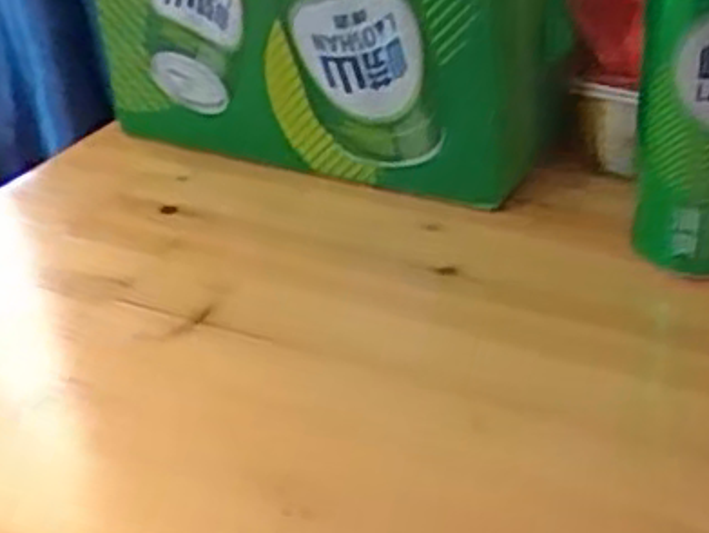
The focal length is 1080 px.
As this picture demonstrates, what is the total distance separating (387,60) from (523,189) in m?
0.111

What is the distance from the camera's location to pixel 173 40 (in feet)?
2.229

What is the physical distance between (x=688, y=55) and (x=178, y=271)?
0.933 ft

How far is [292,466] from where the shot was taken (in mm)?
440

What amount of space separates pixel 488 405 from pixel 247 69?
0.953 feet

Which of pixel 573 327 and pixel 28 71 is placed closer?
pixel 573 327

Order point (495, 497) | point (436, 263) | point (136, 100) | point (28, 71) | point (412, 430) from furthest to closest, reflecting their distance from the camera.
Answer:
1. point (28, 71)
2. point (136, 100)
3. point (436, 263)
4. point (412, 430)
5. point (495, 497)

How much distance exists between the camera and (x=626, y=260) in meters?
0.547

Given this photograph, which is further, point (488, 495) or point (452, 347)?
point (452, 347)

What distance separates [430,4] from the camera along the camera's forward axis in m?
0.594

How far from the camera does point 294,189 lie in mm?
666

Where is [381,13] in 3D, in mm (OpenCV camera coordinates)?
(15, -138, 582)

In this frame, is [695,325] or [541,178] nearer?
[695,325]

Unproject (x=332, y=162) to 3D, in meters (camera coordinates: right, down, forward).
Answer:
(-0.013, -0.064, 0.663)

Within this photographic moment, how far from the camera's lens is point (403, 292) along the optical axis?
0.555m

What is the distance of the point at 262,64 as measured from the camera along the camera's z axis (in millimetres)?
650

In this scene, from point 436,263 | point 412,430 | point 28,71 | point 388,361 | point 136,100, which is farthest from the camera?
point 28,71

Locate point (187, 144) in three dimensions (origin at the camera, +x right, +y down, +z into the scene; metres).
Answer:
(-0.112, -0.082, 0.725)

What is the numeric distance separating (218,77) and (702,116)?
0.312m

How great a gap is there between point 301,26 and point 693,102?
0.788 ft

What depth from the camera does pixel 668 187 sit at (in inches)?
20.48

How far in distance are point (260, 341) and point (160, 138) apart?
267mm

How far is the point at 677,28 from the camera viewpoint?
1.579 ft
